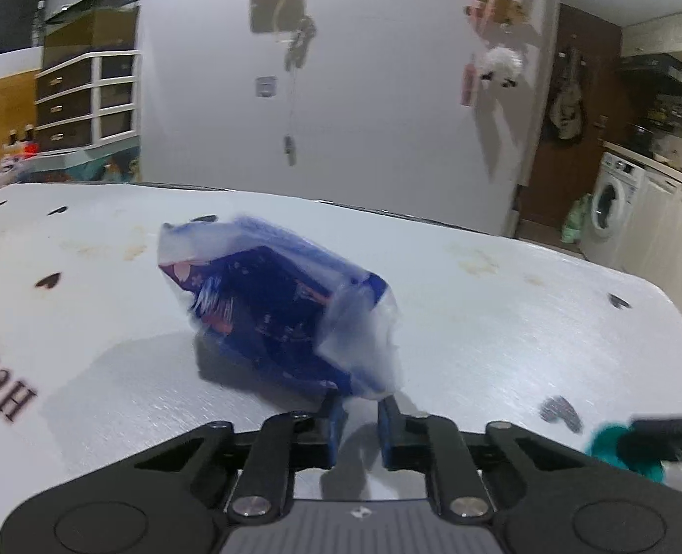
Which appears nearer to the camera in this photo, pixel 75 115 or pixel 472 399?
pixel 472 399

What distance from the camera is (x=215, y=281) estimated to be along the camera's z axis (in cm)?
15.7

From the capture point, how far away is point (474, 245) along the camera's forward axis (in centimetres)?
35.4

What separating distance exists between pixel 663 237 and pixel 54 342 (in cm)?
225.9

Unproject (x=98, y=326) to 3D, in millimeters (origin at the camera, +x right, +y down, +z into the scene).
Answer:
(-164, 28, 207)

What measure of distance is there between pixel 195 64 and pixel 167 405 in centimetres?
105.0

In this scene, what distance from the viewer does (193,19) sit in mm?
813

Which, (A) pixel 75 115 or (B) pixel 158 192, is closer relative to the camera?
(B) pixel 158 192

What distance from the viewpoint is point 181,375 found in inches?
7.07

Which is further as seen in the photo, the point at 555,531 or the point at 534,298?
the point at 534,298

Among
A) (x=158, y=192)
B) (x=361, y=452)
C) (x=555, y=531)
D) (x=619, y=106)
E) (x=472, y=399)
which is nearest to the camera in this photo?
(x=555, y=531)

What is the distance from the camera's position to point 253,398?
171mm

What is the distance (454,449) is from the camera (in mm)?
74

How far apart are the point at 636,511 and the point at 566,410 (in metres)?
0.155

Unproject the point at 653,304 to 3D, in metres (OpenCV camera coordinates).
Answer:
(0.330, 0.020, 0.286)

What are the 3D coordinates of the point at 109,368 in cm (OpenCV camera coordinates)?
(-13.3, 4.9, 17.7)

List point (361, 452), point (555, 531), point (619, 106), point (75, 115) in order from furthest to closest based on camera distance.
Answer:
point (619, 106) → point (75, 115) → point (361, 452) → point (555, 531)

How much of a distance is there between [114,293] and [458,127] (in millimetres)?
806

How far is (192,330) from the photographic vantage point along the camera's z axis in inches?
8.42

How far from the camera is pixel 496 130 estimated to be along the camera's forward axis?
778 mm

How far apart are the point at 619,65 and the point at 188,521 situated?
11.157 ft

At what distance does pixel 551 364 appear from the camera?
0.205 metres

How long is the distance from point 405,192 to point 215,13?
2.462 ft
